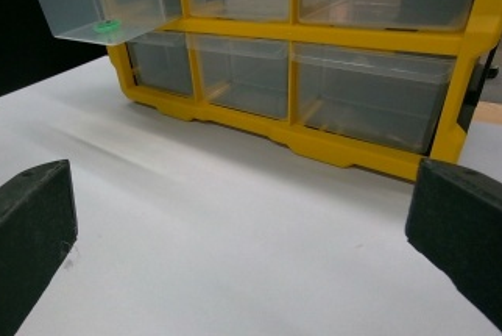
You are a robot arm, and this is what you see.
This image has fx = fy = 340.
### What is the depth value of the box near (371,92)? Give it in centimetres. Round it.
27 centimetres

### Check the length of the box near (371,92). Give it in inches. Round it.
4 inches

